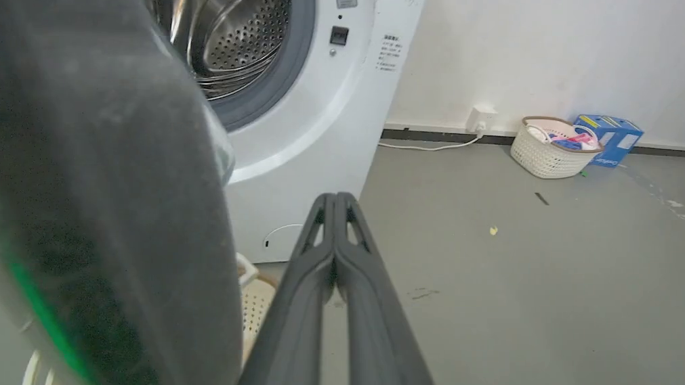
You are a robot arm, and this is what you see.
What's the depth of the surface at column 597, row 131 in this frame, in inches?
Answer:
51.3 inches
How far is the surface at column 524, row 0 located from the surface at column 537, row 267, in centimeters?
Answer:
80.2 centimeters
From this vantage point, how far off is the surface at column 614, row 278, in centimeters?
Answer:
89.7 centimeters
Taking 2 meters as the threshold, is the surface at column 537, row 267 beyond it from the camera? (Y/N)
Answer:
N
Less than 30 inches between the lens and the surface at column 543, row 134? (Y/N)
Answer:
N
